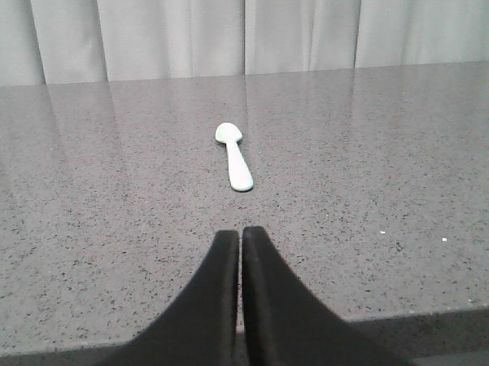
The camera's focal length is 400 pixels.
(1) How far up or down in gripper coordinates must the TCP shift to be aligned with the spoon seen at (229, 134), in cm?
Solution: 9 cm down.
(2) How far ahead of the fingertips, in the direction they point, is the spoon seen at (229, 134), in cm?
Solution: 36 cm.
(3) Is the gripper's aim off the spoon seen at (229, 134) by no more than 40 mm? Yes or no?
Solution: No.
